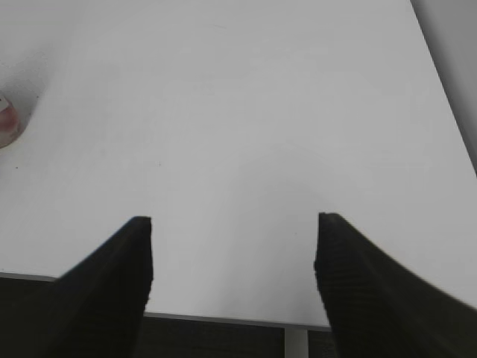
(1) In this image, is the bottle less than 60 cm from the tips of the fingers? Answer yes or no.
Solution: Yes
